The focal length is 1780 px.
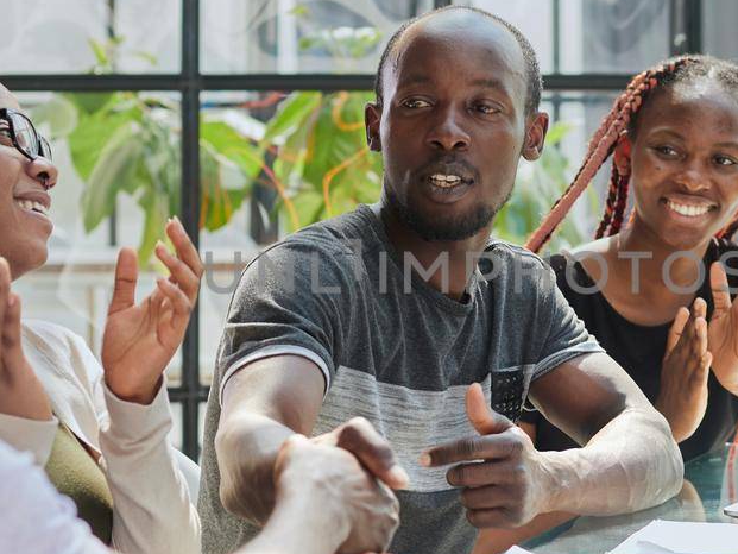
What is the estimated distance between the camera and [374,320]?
203 centimetres

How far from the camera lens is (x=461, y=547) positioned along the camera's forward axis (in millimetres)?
2071

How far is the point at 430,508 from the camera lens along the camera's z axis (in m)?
2.00

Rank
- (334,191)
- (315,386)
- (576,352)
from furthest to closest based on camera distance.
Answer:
(334,191) → (576,352) → (315,386)

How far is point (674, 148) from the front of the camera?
102 inches

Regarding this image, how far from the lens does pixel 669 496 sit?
205 cm

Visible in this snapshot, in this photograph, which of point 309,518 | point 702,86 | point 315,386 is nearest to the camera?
point 309,518

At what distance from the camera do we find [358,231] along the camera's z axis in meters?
2.08

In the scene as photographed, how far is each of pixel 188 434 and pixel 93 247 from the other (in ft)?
1.54

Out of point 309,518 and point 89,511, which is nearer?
point 309,518

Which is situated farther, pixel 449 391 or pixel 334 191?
pixel 334 191

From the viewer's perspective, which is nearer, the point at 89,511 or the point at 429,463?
the point at 429,463

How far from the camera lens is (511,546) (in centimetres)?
193

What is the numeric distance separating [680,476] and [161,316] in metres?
0.66

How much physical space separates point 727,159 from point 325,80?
1581 millimetres

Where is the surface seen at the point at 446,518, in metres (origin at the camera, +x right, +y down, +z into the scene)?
(0.09, 0.28, 2.03)

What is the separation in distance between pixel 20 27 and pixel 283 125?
62cm

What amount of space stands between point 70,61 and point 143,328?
228 centimetres

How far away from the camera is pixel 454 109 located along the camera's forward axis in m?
2.11

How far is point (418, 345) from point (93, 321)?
2.05 metres

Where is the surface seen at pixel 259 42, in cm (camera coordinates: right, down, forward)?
(-24, -53, 402)

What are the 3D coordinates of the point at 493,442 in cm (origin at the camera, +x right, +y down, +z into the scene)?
(12, 15, 166)

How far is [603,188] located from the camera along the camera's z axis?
4126 millimetres
